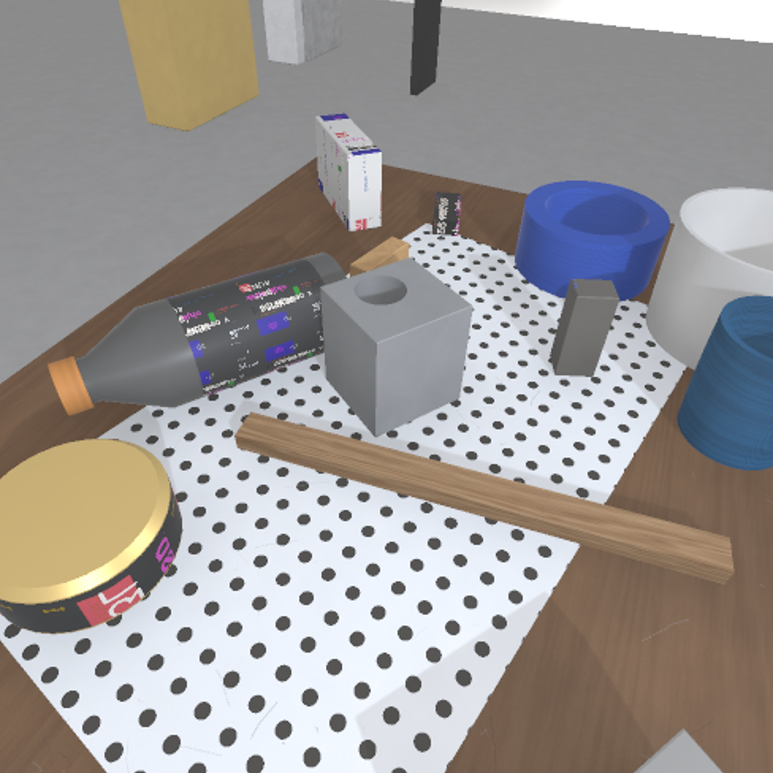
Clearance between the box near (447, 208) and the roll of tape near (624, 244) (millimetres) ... 52
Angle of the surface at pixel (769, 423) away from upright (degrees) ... 3
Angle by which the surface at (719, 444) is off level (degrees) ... 86
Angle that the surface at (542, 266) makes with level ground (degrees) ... 90
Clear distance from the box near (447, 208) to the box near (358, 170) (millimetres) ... 46
